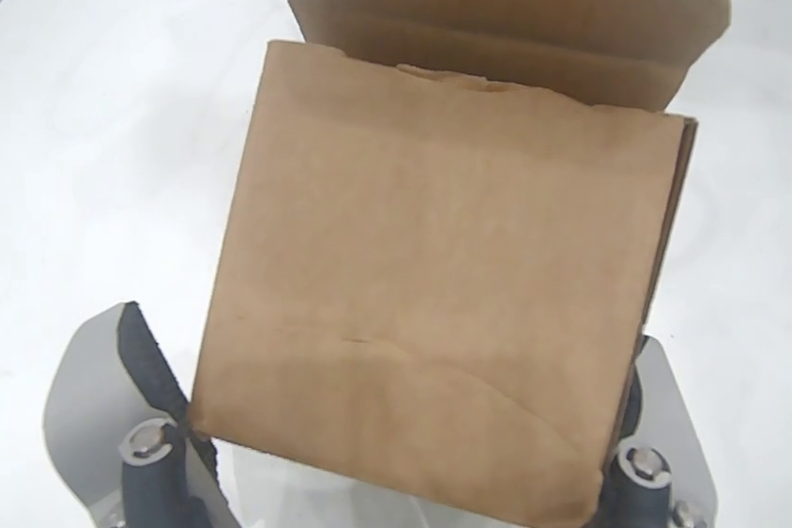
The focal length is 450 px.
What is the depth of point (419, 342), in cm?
8.4
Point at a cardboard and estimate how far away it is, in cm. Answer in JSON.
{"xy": [458, 187], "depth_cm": 8.5}
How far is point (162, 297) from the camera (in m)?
0.182
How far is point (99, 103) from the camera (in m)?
0.222
